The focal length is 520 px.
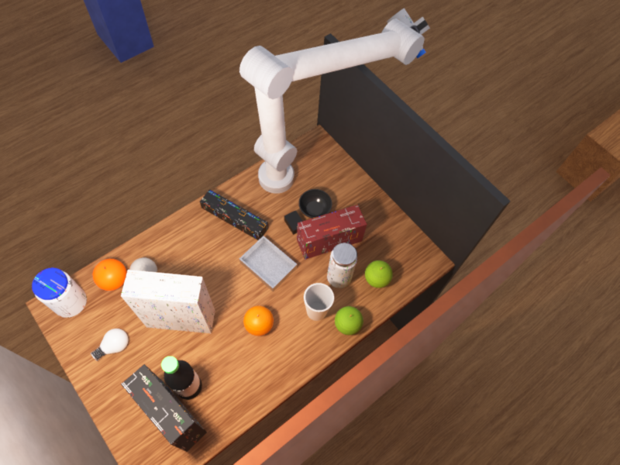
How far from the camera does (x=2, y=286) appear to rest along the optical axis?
2.020m

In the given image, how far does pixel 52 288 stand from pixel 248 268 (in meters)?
0.454

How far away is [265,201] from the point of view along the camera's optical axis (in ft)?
4.767

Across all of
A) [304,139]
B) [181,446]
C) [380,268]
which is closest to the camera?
[181,446]

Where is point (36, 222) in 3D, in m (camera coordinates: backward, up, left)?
(-2.150, 0.043, 1.122)

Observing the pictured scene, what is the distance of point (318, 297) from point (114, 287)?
19.66 inches

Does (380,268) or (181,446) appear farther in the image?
(380,268)

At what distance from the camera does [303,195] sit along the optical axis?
143.4cm

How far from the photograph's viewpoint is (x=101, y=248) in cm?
210.8

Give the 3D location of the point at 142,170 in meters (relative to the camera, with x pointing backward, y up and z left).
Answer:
(-2.281, 0.268, 0.728)

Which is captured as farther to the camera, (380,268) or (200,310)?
(380,268)

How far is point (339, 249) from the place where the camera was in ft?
4.040

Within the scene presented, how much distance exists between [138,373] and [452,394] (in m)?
1.252

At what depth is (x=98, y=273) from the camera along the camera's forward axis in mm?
1264

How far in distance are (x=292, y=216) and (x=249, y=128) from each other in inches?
43.96

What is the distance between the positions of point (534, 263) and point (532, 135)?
26.24 inches

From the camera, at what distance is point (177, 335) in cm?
127.3

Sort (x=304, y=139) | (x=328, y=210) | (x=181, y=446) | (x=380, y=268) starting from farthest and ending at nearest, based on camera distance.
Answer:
(x=304, y=139) > (x=328, y=210) > (x=380, y=268) > (x=181, y=446)

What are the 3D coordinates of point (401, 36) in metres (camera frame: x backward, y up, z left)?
(-1.247, 0.466, -0.217)

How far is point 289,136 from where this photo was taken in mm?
2398

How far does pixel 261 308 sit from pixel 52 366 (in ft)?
3.547

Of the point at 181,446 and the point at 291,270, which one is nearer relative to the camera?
the point at 181,446

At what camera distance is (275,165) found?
1.334m
